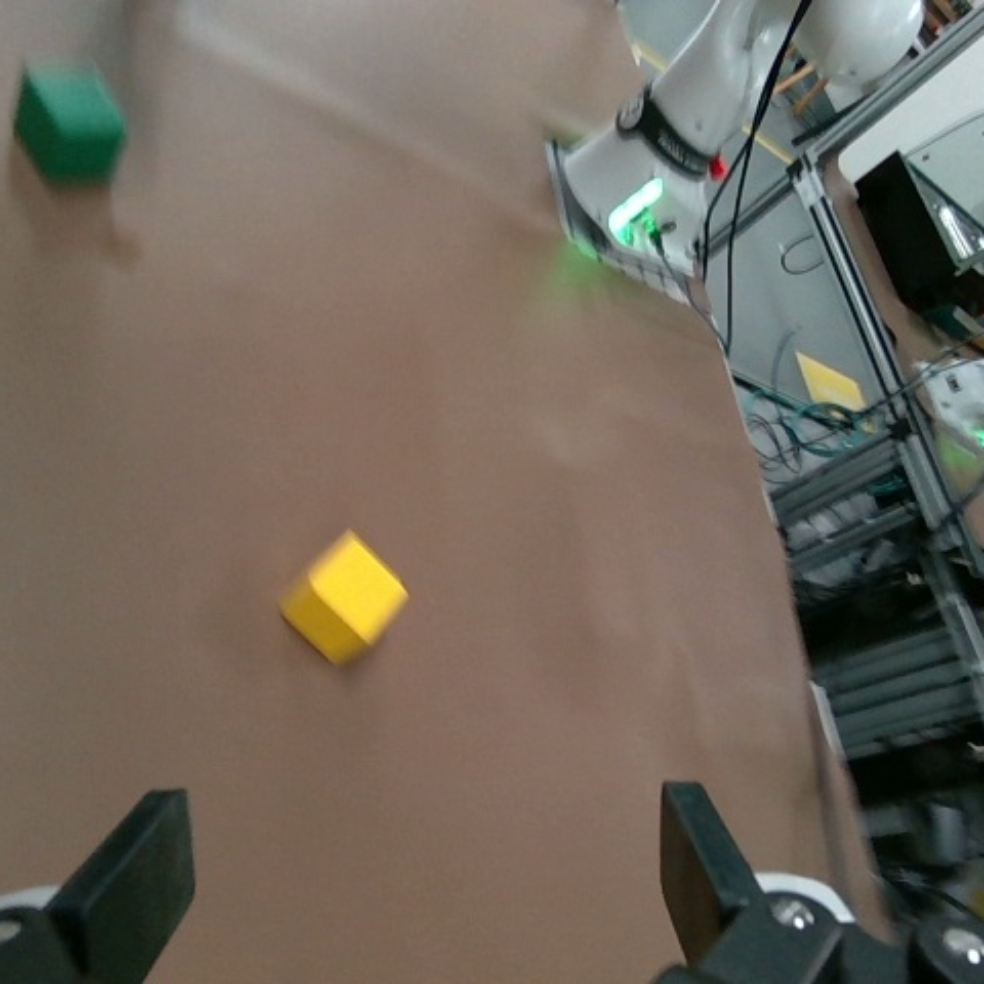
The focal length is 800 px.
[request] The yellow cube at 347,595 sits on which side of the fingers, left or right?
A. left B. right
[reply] A.
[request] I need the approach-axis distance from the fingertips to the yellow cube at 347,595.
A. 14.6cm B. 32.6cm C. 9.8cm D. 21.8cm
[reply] B.
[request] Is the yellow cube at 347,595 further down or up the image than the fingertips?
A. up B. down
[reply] A.
